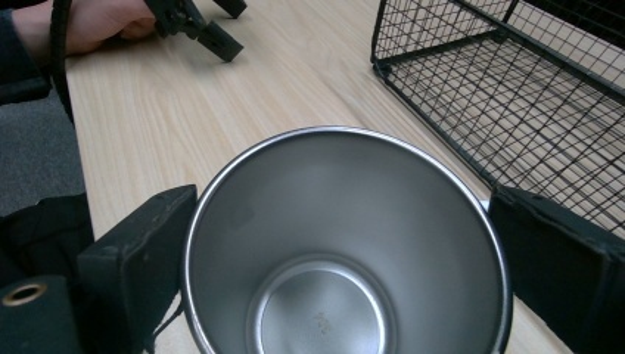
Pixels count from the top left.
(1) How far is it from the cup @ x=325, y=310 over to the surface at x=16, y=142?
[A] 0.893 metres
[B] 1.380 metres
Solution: B
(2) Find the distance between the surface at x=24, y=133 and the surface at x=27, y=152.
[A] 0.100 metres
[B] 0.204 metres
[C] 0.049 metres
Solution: A
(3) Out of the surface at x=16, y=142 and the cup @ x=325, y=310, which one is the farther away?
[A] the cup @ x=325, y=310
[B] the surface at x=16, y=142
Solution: B
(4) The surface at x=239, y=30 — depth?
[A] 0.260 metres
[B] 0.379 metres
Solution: B
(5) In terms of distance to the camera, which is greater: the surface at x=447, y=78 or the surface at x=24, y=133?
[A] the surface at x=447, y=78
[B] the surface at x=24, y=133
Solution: B
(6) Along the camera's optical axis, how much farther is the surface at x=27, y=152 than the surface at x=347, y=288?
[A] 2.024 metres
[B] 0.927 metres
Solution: B
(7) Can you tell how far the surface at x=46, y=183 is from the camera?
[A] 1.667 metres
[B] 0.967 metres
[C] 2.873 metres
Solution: B
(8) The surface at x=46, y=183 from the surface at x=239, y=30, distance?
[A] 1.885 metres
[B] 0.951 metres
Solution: B
